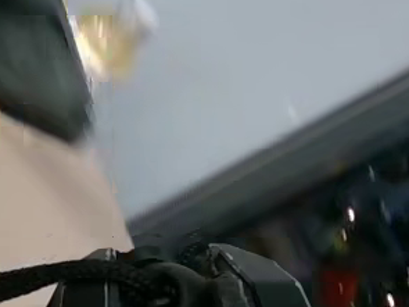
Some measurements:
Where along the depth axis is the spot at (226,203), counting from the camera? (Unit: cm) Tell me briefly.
Somewhere near 79.3 cm.
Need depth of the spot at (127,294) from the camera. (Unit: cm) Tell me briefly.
Estimated at 8.3 cm.
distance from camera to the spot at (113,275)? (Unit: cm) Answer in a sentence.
The spot at (113,275) sits about 8.2 cm away.
